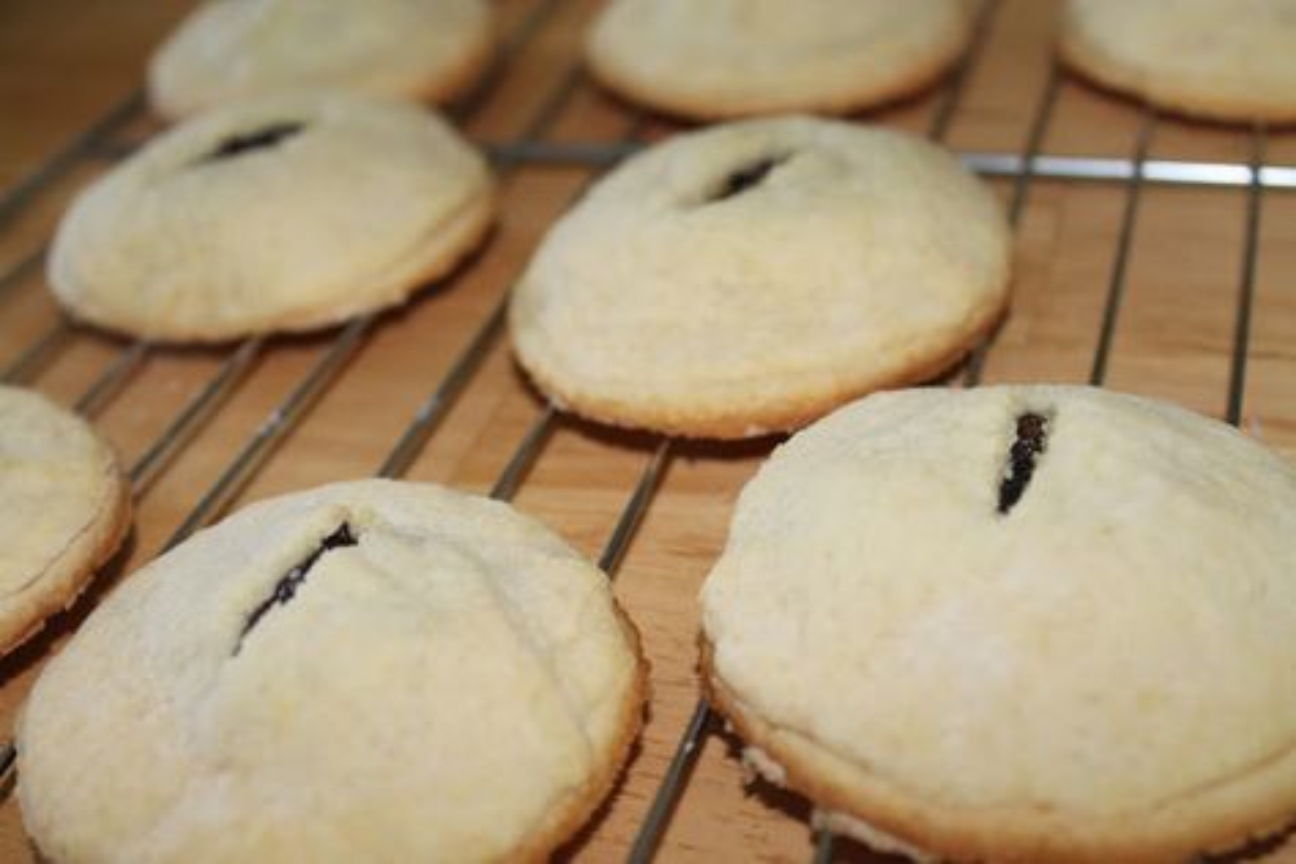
I'd like the distance from the camera to the round cookie located at (761, 277). Report lengths in cm.
30.8

From this vantage point, how far off is the slit in cookie top located at (296, 578)? Report lengths in cm.
27.0

I need the length of the round cookie located at (761, 277). Report lengths in cm.
6.8

